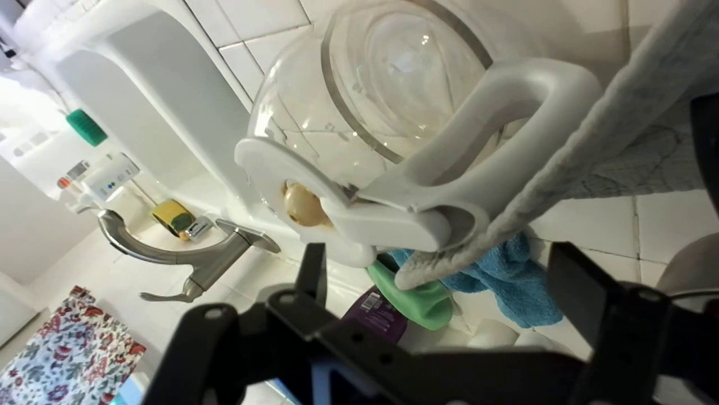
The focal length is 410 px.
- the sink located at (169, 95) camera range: 79.4 cm
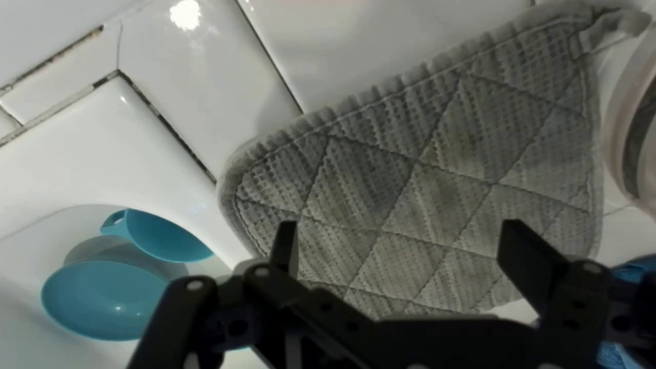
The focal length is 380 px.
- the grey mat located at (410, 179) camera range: 19.2 cm
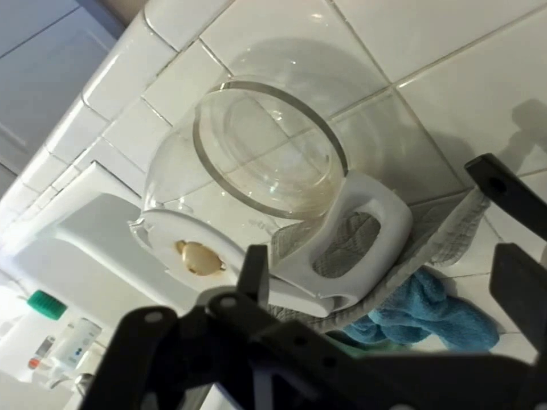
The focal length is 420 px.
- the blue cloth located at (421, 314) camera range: 42.8 cm
